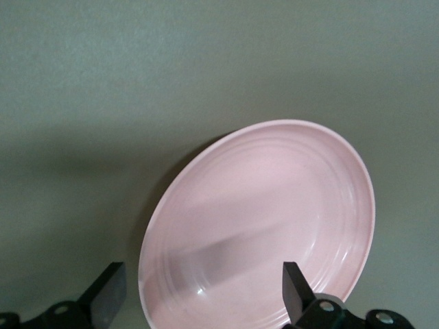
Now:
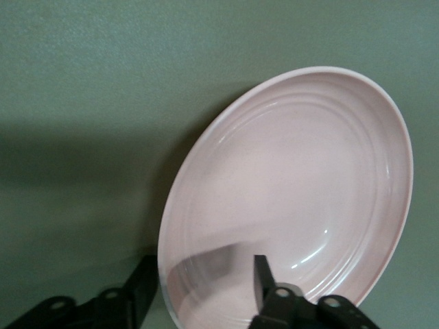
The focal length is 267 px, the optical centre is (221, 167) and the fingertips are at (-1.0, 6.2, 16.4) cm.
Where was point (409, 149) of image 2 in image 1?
[365, 173]
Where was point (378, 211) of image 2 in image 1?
[349, 223]
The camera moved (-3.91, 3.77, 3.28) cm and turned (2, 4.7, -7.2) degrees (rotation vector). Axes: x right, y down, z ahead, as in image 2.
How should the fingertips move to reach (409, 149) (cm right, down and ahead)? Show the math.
In image 1: (365, 173)
Lens distortion: small
Corrected for the turn = (365, 173) rotated by (-2, -4.7, 7.2) degrees = (336, 198)
Disparity in x = 336 − 409 = -73 px
Pixels from centre = 336 − 221 = 115 px
Depth = (focal length × move right − pixels from centre × move ahead) ÷ disparity = (267 × (-3.91) − 115 × 3.28) ÷ (-73) = (-1043.97 − 377.2) ÷ (-73) = -1421.17 ÷ (-73) = 19.5 cm
Right of the camera ≈ 13.9 cm
Down from the camera ≈ -1.3 cm
Offset = (right, down, depth) − fingertips = (13.9, -1.3, 19.5) − (-1.0, 6.2, 16.4) = (14.9, -7.5, 3.1) cm
Would the fingertips close on that exact spot? no
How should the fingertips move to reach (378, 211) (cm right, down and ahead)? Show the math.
In image 1: (349, 223)
Lens distortion: small
Corrected for the turn = (349, 223) rotated by (-2, -4.7, 7.2) degrees = (316, 245)
Disparity in x = 316 − 378 = -62 px
Pixels from centre = 316 − 221 = 95 px
Depth = (focal length × move right − pixels from centre × move ahead) ÷ disparity = (267 × (-3.91) − 95 × 3.28) ÷ (-62) = (-1043.97 − 311.6) ÷ (-62) = -1355.57 ÷ (-62) = 21.9 cm
Right of the camera ≈ 13.1 cm
Down from the camera ≈ 3.6 cm
Offset = (right, down, depth) − fingertips = (13.1, 3.6, 21.9) − (-1.0, 6.2, 16.4) = (14.1, -2.6, 5.5) cm
Would the fingertips close on that exact spot? no
